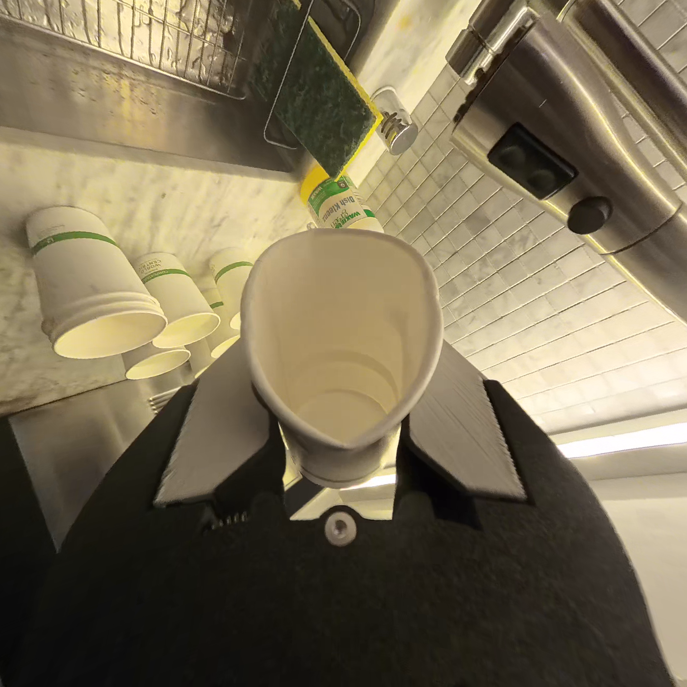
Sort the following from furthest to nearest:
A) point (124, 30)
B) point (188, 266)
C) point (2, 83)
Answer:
point (188, 266), point (124, 30), point (2, 83)

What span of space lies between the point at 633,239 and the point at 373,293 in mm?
101

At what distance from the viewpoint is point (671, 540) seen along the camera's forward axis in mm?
272

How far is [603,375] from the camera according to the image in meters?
0.34

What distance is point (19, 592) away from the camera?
0.47 meters

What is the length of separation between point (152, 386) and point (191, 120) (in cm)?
59.9

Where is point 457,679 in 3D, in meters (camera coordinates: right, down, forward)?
(0.015, 0.043, 0.037)

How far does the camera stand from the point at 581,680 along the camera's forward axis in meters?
0.04

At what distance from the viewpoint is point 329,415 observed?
16.0 centimetres

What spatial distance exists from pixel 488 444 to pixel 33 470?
0.81m

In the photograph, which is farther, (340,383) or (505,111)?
(340,383)

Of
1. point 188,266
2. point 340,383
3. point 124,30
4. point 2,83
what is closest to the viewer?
point 340,383

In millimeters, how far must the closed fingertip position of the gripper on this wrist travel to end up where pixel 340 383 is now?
43

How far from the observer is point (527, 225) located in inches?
13.80

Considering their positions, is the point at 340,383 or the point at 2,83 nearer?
the point at 340,383

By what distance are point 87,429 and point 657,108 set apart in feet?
3.09

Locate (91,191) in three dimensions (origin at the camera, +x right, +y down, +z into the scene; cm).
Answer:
(-24.5, -14.8, 28.1)

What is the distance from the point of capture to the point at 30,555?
0.50 meters

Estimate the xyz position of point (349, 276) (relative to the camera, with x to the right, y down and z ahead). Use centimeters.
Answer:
(0.3, -3.2, 13.8)

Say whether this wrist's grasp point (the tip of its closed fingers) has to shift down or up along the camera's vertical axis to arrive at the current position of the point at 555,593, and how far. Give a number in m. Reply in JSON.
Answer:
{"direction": "down", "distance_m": 0.053}

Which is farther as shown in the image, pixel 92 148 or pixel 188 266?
pixel 188 266

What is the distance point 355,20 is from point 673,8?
0.898 ft

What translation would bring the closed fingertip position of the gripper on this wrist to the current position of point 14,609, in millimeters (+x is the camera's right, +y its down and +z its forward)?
(-529, 442, 311)

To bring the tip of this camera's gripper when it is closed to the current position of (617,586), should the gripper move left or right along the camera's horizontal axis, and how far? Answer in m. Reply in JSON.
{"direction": "right", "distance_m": 0.046}

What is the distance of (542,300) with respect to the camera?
0.36 metres

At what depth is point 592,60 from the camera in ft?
0.74

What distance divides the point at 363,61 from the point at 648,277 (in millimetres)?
351
